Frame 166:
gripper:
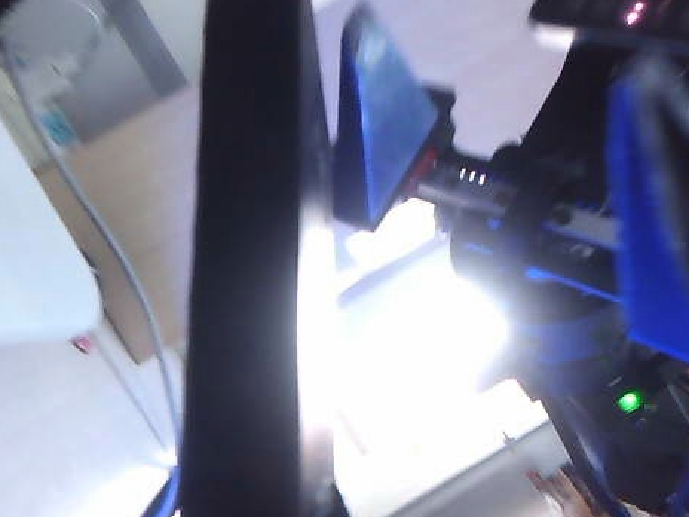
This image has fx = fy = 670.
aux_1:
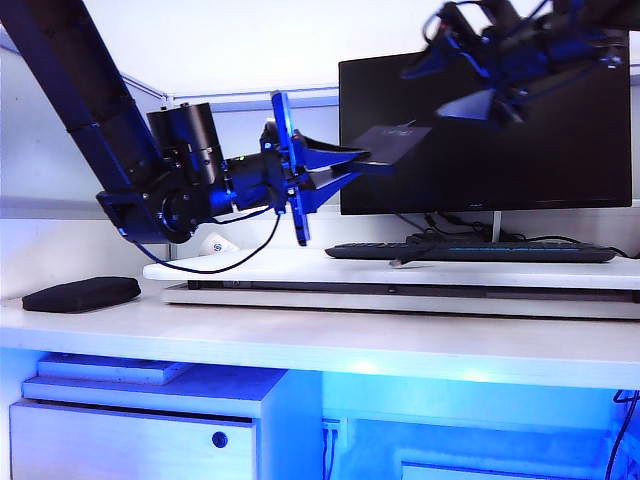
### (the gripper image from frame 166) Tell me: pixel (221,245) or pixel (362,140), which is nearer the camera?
pixel (221,245)

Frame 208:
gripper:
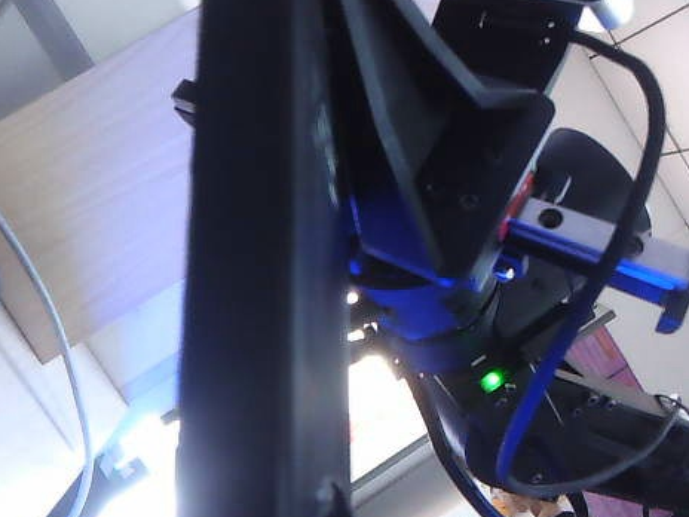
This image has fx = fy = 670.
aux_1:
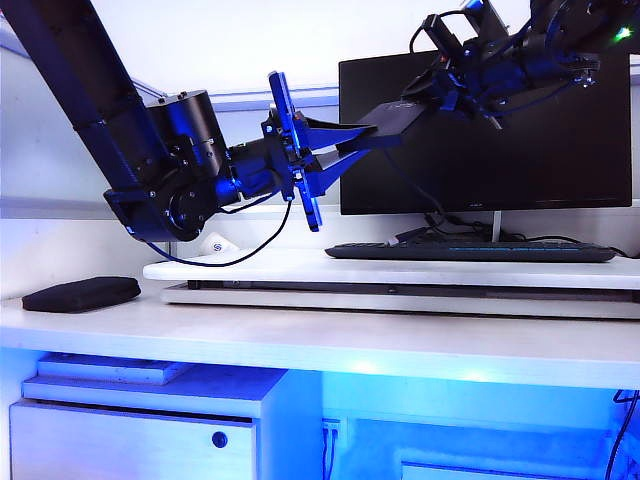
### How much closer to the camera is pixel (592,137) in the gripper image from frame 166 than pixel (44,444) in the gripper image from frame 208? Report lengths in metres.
0.275

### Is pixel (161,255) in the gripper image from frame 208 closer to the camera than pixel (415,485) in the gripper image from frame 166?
yes

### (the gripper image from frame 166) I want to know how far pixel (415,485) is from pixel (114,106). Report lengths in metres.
2.509

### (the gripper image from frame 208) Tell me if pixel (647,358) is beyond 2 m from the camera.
yes

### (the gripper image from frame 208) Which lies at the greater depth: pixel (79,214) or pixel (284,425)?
pixel (79,214)

